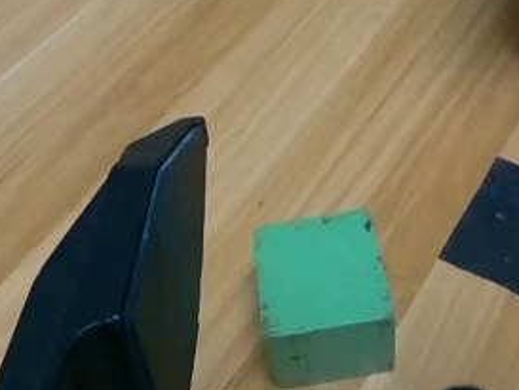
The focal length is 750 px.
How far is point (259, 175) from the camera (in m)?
0.307
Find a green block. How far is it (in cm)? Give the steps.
Pixel: (322, 280)
Edge pixels: (311, 220), (336, 378)
Size in the image = √((336 − 311)² + (378 − 220)²) = 160 px
Real size ≈ 5.2 cm
Depth = focal length × real size ÷ size in the image = 750 × 5.2 ÷ 160 = 24.4 cm
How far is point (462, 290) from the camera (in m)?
0.271
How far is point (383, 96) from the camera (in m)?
0.334
